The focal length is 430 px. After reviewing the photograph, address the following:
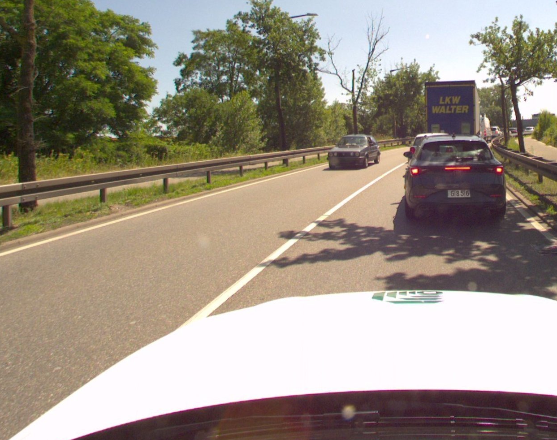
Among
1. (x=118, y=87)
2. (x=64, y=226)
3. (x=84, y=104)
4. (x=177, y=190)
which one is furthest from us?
(x=118, y=87)

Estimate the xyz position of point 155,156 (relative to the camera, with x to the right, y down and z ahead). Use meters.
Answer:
(-6.61, -3.69, 27.34)

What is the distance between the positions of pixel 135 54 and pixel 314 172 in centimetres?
1794

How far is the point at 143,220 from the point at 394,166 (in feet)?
38.6

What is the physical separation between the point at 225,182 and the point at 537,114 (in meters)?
39.6

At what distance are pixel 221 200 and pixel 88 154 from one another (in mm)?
15393

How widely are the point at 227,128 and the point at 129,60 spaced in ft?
22.4

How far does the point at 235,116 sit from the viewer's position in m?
30.8

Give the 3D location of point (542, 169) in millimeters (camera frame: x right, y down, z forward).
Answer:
(5485, -897, 8115)

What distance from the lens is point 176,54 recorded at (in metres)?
46.1

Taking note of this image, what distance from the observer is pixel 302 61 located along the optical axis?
19555mm

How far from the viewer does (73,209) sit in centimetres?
1010

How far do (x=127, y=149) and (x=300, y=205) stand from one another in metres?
20.3

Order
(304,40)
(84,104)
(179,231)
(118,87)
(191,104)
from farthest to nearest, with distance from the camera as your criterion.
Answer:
(191,104) > (118,87) > (84,104) > (304,40) > (179,231)

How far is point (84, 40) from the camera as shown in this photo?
2708 cm

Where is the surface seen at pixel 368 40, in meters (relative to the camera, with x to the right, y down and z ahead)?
(6.19, -12.49, 29.23)

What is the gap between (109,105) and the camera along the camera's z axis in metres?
25.2

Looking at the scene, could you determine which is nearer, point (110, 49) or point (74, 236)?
point (74, 236)

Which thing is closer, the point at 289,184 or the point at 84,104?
the point at 289,184

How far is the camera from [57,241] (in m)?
7.54

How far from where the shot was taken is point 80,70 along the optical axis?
24.4m

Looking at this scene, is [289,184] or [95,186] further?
[289,184]

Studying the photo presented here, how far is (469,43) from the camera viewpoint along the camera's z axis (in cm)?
1507
